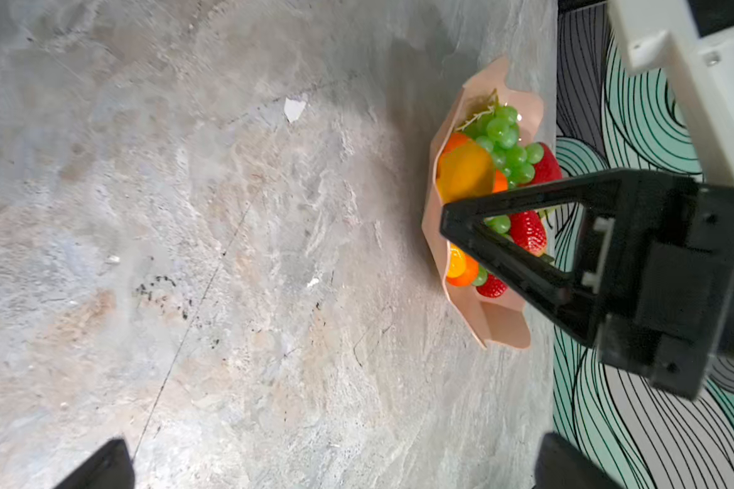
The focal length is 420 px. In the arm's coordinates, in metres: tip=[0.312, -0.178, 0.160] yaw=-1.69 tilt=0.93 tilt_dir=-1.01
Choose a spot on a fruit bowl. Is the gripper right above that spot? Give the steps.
Fruit bowl: at (493, 317)
Spot straight below the gripper: (105, 341)
Offset right in the picture ≈ 0.331 m
Offset up in the picture ≈ -0.027 m, after correcting for the viewing angle (in raw pixels, the point is above the landing spot)
Picture right, in the arm's axes = (cos(yaw), sin(yaw)) = (cos(-1.69), sin(-1.69)) = (-0.119, -0.993)
Picture up, in the arm's axes = (-sin(yaw), cos(yaw)) = (0.993, -0.119)
Move = offset right · picture right + offset up · picture up = 0.331 · (-0.119, -0.993) + (-0.027) · (0.993, -0.119) = (-0.066, -0.325) m
Goal = tip + move = (0.312, -0.178) + (-0.066, -0.325) = (0.246, -0.503) m
Length of the move = √((-0.066)² + (-0.325)²) = 0.332 m
Lined up (within 0.02 m)? 0.332 ≥ 0.02, so no
